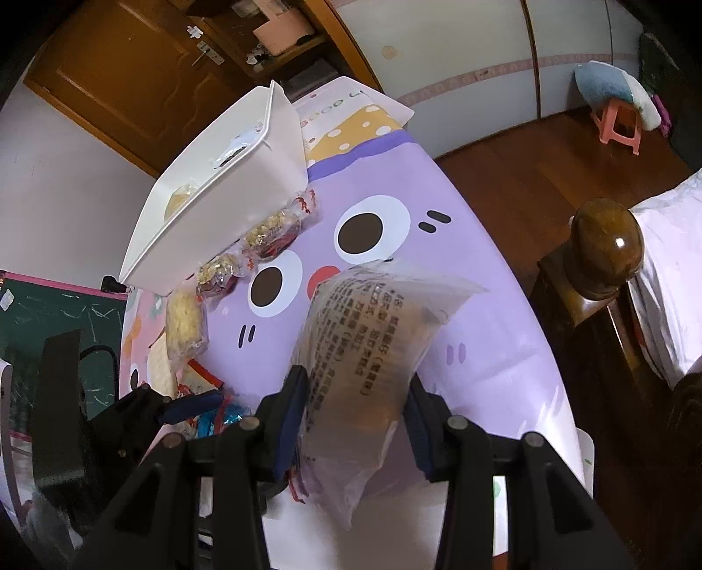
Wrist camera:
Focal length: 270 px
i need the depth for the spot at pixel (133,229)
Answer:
The distance between the lens and the spot at pixel (133,229) is 1.007m.
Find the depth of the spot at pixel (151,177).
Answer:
Looking through the camera, the spot at pixel (151,177) is about 1.196m away.
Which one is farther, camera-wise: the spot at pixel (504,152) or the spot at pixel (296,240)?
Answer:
In this photo, of the spot at pixel (504,152) and the spot at pixel (296,240), the more distant one is the spot at pixel (504,152).
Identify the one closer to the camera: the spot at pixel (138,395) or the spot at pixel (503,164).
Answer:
When the spot at pixel (138,395) and the spot at pixel (503,164) are compared by distance to the camera, the closer is the spot at pixel (138,395).
